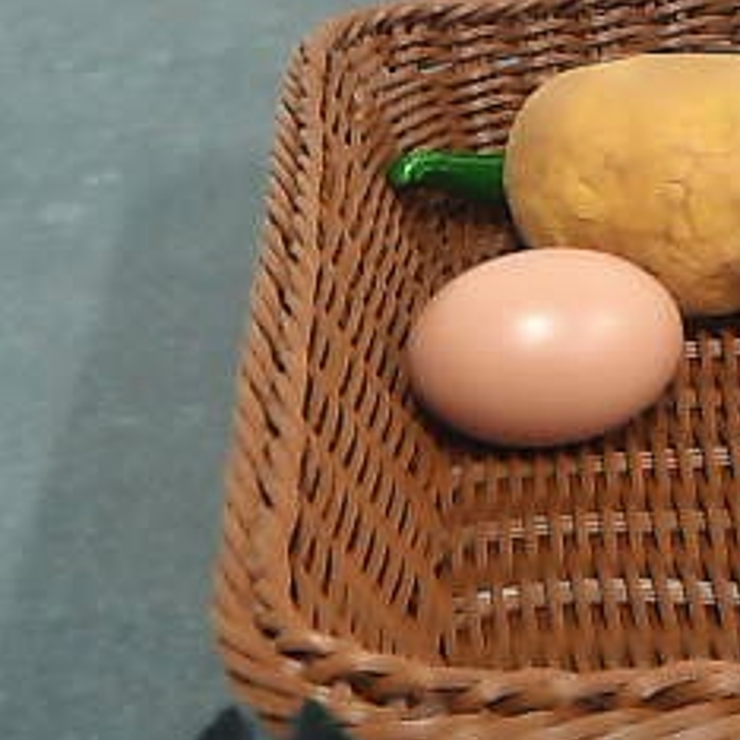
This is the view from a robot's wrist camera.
With the gripper camera view in mind, would the pale pink-orange fruit at [548, 343] be wider than 84 millimetres?
no
In the photo, does the pale pink-orange fruit at [548, 343] lie right or left of the orange round fruit at [706, 175]?
left
With respect to the picture, does the pale pink-orange fruit at [548, 343] head down or up to reach the orange round fruit at [706, 175]?
up
